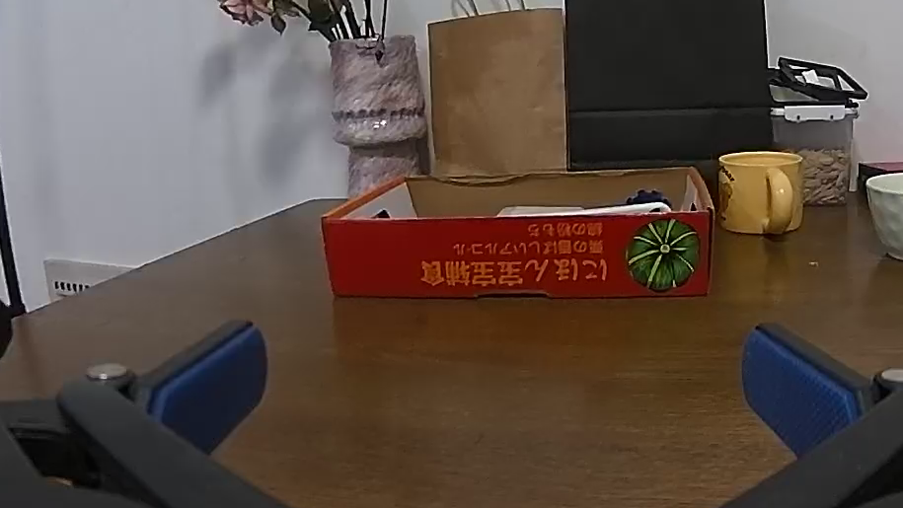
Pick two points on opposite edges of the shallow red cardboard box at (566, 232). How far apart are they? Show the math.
True size ≈ 32.5 cm
Edge pixels: (323, 232), (711, 232)
Apparent size = 711 - 323 = 388 px
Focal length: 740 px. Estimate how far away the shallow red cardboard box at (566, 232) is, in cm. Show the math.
Distance from the camera = focal length · true size / apparent size = 740 · 32.5 / 388 = 62.0 cm
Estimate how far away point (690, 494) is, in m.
0.307
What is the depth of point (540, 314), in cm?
56.4
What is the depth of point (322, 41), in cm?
114.6
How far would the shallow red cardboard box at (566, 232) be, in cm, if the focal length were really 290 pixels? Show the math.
Distance from the camera = focal length · true size / apparent size = 290 · 32.5 / 388 = 24.3 cm
